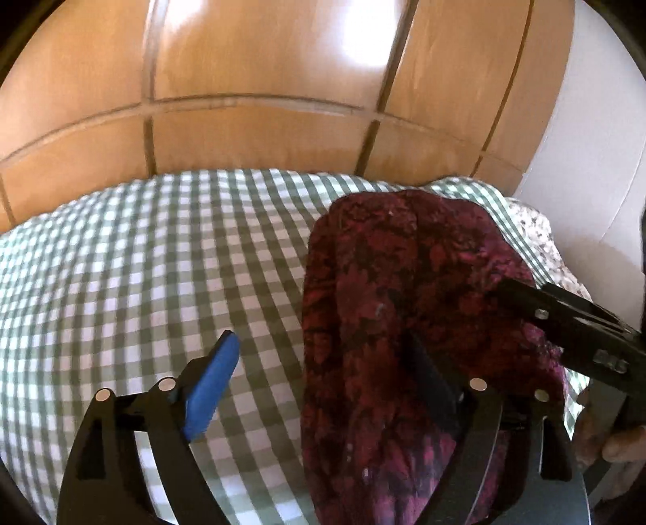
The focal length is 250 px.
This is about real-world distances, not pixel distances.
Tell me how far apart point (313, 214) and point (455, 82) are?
441 mm

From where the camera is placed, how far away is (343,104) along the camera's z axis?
36.5cm

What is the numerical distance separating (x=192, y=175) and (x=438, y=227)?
353 mm

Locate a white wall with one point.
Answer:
(598, 154)

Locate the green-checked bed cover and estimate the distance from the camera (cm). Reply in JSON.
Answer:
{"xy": [141, 275], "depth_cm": 21.2}

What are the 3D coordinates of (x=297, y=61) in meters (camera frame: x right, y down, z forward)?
(-0.036, -0.314, 0.283)

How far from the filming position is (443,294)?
12.9 cm

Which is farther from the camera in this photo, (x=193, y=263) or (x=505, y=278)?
(x=193, y=263)

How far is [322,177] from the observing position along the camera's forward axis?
0.400 m

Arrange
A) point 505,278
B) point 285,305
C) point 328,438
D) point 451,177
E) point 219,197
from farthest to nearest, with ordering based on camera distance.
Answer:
1. point 451,177
2. point 219,197
3. point 285,305
4. point 505,278
5. point 328,438

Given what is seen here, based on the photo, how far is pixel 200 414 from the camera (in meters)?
0.065

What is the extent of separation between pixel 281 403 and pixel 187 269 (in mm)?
160

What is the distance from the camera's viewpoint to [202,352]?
0.176 meters

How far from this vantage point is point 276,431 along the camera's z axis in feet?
0.485

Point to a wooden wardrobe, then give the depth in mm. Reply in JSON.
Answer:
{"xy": [263, 93], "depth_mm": 308}

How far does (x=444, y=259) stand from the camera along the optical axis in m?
0.139

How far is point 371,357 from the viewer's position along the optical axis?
0.338 feet

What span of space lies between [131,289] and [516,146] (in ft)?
3.314

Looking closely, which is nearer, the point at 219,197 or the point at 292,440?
the point at 292,440

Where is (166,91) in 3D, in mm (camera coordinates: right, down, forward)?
(-226, -258, 241)
